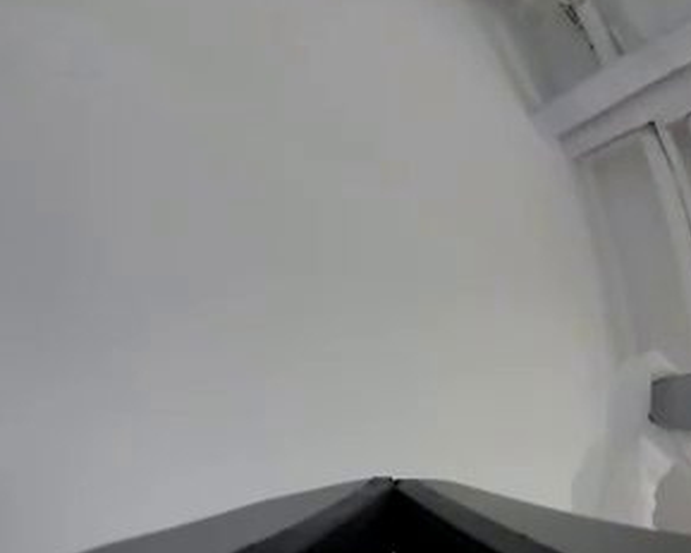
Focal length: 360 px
1. Find which of the point at (264, 341) and the point at (407, 247) lies farther from the camera.
the point at (407, 247)
2. What distance separates the point at (407, 247) from the point at (199, 96)? Answer in centimeters. Roughly is fine.
46 centimetres
3. does the point at (290, 94) sit further than 30 centimetres away from the lens
Write 1 for yes and 0 for no.
1
4. When you look at this photo, can you tell me which of the two, the point at (216, 228) or the point at (551, 384), is positioned farther away from the camera that took it?
the point at (551, 384)
5. dist the point at (173, 262) to the point at (551, 384)? Answer in centimeters. Roughly is fine.
88 centimetres
6. If you measured straight from the point at (216, 228) to the point at (264, 341) with a ruler, what would you get? Answer in centimeters. Roughly is fine.
18 centimetres
7. Which of the point at (199, 96) and the point at (173, 262) is at the front, depth-wise?
the point at (173, 262)
